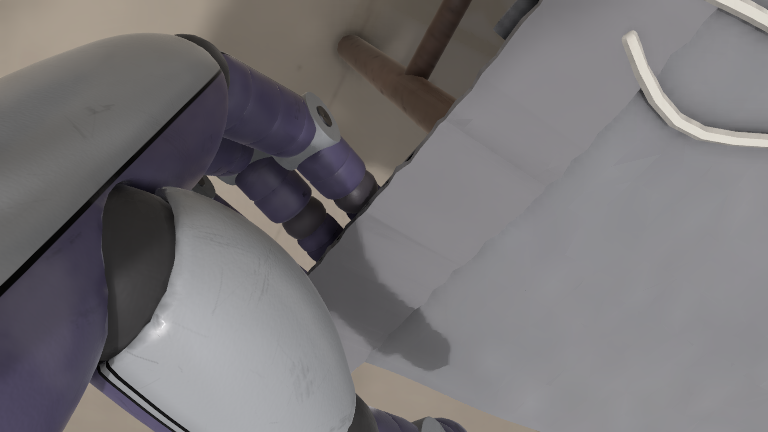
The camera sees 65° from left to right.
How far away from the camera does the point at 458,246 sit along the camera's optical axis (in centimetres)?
18.6

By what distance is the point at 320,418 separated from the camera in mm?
95

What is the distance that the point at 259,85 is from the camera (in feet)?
0.480

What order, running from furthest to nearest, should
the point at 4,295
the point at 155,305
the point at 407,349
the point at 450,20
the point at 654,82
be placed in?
the point at 450,20
the point at 407,349
the point at 654,82
the point at 155,305
the point at 4,295

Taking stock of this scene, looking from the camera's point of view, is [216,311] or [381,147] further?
[381,147]

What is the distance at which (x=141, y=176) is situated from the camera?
0.283ft

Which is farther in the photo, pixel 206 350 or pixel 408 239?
pixel 408 239

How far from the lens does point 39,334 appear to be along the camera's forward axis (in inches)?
2.40

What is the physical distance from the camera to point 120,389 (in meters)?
0.081

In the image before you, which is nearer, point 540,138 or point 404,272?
point 540,138

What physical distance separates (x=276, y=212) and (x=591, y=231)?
3.95 inches

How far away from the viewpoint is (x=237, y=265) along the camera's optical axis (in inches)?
3.30

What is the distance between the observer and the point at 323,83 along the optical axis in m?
0.631

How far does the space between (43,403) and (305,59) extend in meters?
0.584

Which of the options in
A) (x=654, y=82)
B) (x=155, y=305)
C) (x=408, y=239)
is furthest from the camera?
(x=408, y=239)

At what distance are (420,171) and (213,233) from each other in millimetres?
93

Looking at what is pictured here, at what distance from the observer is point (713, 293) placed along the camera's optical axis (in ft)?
0.685

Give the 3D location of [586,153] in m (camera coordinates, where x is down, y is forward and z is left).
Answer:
(-0.018, 0.172, -0.058)

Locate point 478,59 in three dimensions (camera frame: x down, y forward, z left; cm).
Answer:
(-16.4, 63.4, -9.9)

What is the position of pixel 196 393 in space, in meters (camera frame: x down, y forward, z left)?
(0.024, 0.082, 0.026)

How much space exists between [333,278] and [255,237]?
106 mm

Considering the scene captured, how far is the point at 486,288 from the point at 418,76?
293 millimetres
